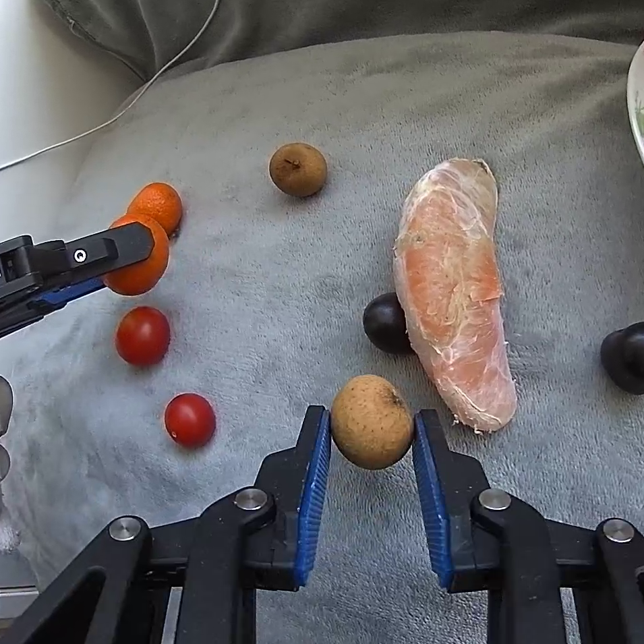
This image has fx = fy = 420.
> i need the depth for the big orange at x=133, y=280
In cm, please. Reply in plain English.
From the viewpoint of this photo, the big orange at x=133, y=280 is 17.4 cm away.
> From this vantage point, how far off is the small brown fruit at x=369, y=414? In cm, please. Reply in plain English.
The distance between the lens and the small brown fruit at x=369, y=414 is 11.3 cm.
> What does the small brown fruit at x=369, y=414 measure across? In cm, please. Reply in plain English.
To fit around the small brown fruit at x=369, y=414, the fingers should spread 2.3 cm.
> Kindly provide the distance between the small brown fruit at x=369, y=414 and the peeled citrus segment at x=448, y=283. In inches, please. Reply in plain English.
The real-world distance between the small brown fruit at x=369, y=414 and the peeled citrus segment at x=448, y=283 is approximately 1.9 in.
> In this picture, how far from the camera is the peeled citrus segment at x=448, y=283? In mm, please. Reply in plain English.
From the viewpoint of this photo, the peeled citrus segment at x=448, y=283 is 129 mm away.
